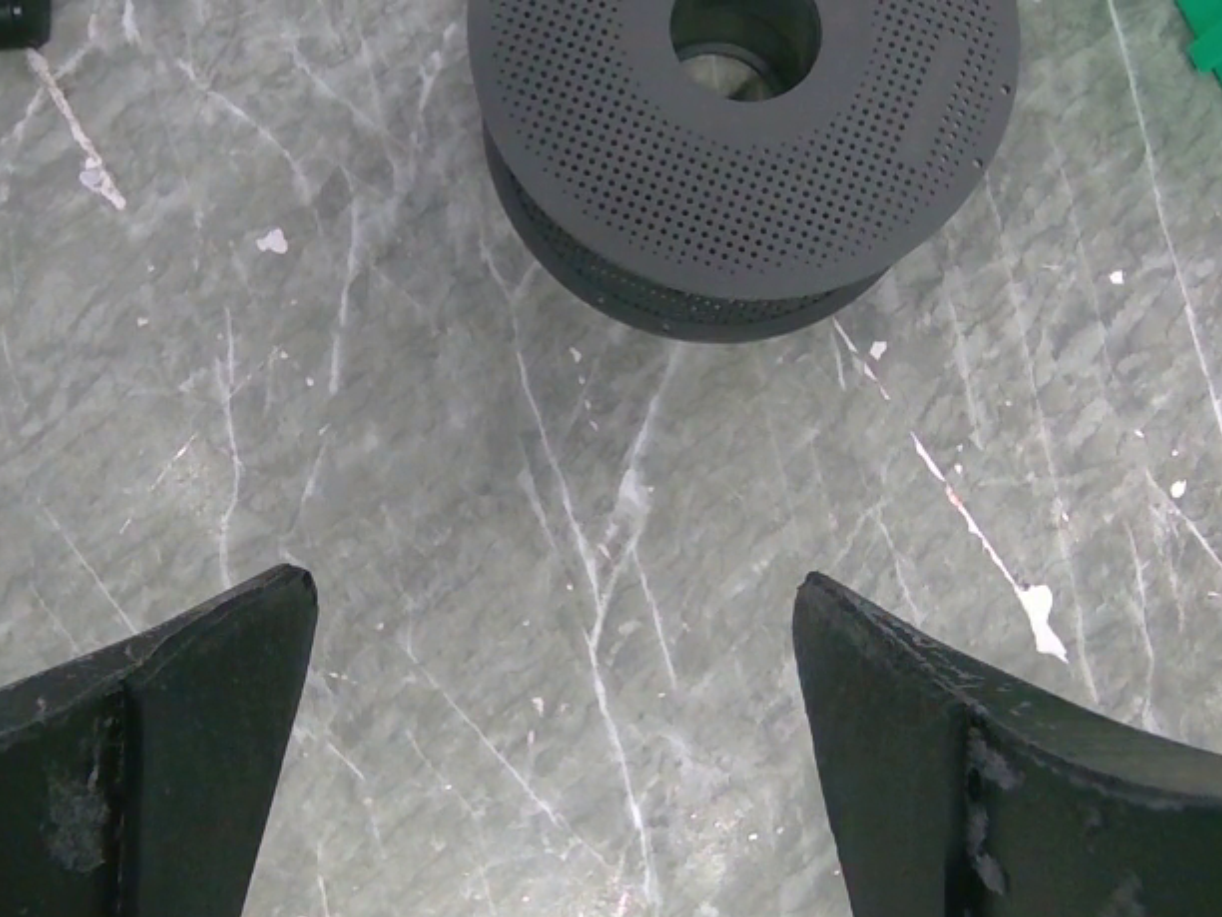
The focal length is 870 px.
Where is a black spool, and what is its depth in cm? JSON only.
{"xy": [739, 160], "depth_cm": 30.2}
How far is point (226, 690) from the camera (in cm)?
11.4
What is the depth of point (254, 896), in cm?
34.2
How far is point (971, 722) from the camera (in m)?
0.082
